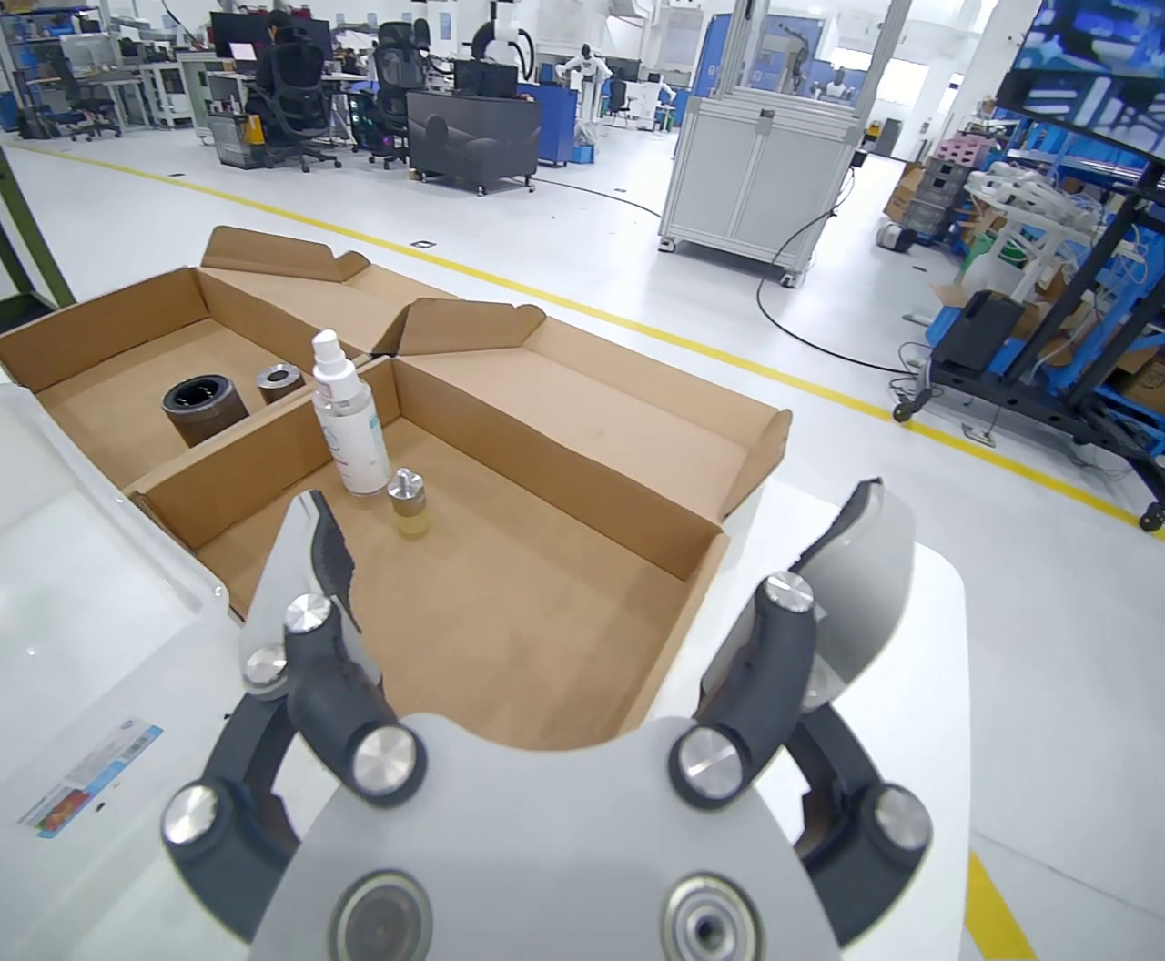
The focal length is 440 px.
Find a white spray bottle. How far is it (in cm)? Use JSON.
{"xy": [349, 429], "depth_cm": 31.4}
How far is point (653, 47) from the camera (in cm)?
612.5
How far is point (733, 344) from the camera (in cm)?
193.5
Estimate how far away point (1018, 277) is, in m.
1.666
